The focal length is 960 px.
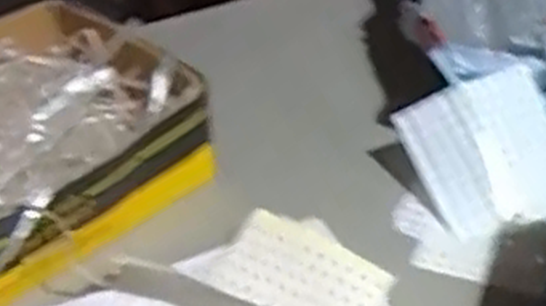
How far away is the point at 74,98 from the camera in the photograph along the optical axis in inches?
30.69

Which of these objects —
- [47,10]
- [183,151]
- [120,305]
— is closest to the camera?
[120,305]

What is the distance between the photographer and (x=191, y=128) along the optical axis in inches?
30.57

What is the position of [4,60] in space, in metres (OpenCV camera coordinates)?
(-0.239, -0.082, 0.848)

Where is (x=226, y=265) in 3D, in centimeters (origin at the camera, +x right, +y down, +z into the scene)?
(-3.5, 8.5, 72.4)

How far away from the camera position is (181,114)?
76.5 cm

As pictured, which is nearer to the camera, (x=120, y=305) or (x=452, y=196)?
(x=120, y=305)

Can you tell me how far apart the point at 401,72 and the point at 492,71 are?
0.803 ft

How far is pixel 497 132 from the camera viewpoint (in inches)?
31.81

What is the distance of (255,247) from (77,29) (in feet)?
0.958

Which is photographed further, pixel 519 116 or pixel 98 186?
pixel 519 116

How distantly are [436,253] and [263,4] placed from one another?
0.447 meters

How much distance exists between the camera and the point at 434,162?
0.796 meters

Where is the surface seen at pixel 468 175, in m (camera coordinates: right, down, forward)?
(0.158, 0.018, 0.785)

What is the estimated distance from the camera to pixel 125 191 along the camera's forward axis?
29.56 inches

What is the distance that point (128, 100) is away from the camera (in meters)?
0.847

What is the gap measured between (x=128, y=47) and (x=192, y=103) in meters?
0.096

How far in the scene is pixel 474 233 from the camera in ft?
2.537

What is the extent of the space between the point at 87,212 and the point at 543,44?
42.6cm

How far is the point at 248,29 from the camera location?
3.552 feet

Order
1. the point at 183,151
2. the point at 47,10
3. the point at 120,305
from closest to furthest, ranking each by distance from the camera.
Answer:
1. the point at 120,305
2. the point at 183,151
3. the point at 47,10

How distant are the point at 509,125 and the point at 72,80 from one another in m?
0.368

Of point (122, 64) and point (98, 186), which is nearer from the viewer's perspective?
point (98, 186)
